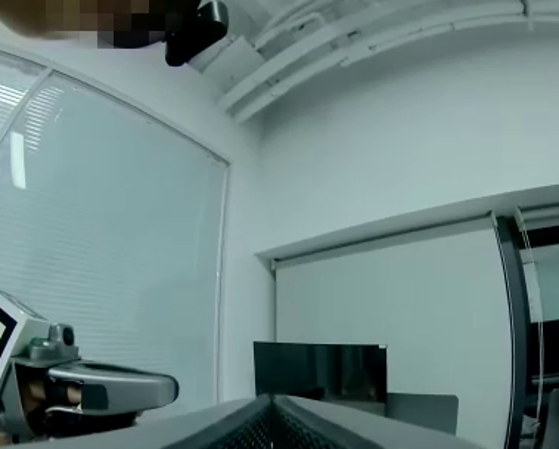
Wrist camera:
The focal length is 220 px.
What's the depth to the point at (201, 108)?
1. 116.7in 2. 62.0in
2
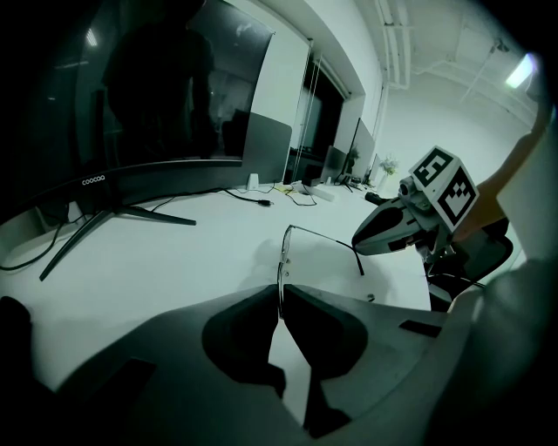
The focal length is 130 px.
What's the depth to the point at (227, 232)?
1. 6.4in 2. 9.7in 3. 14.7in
2
